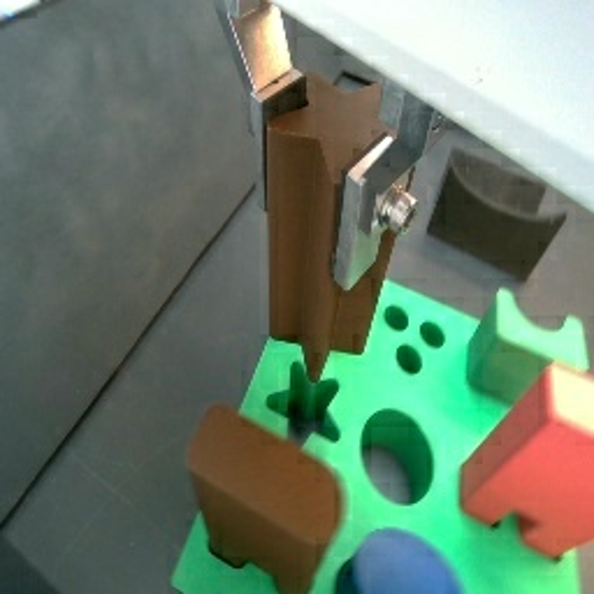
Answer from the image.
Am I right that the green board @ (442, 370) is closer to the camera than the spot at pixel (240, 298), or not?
Yes

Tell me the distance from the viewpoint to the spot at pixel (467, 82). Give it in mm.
Around 64 millimeters

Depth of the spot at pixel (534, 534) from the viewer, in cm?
Around 22 centimeters

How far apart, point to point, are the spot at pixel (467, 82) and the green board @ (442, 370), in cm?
Around 25 centimeters

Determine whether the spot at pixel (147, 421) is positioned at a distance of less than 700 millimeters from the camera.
Yes

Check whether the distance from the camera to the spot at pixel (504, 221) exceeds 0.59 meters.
No

